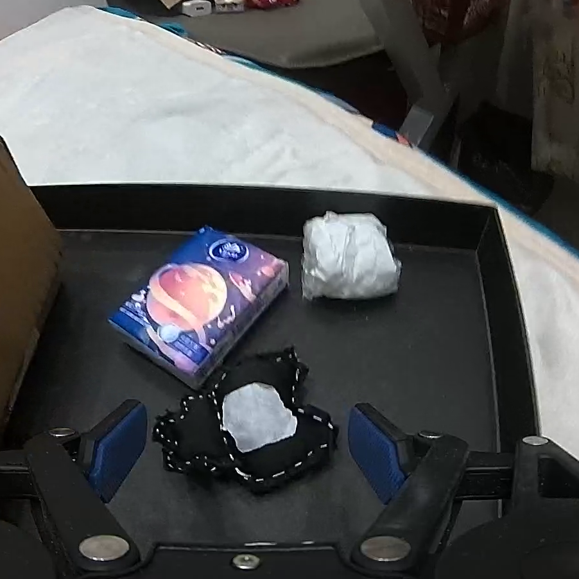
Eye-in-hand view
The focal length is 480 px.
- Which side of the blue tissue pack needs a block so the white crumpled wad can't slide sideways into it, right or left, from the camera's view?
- Right
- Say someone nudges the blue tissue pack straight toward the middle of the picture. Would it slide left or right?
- Right
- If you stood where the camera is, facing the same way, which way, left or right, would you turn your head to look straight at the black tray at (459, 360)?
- Right
